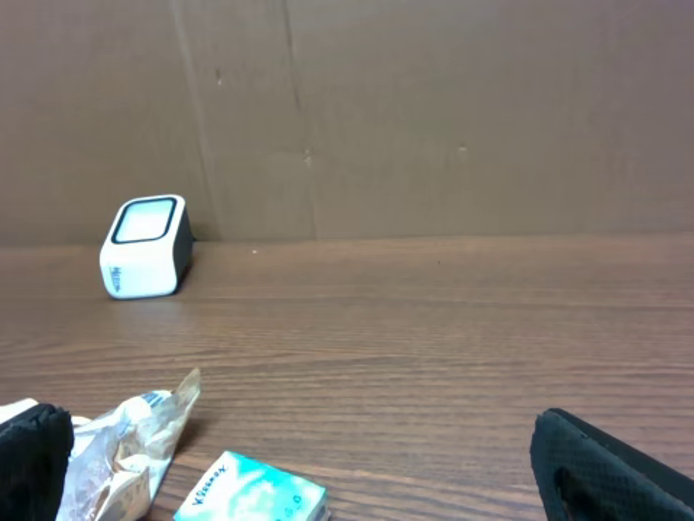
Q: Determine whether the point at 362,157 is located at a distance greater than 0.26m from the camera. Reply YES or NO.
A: YES
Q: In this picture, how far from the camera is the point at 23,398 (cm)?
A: about 39.2cm
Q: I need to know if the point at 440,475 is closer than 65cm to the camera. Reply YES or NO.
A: YES
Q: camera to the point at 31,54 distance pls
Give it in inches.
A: about 24.1in
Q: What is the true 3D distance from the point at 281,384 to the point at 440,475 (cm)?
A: about 14.7cm
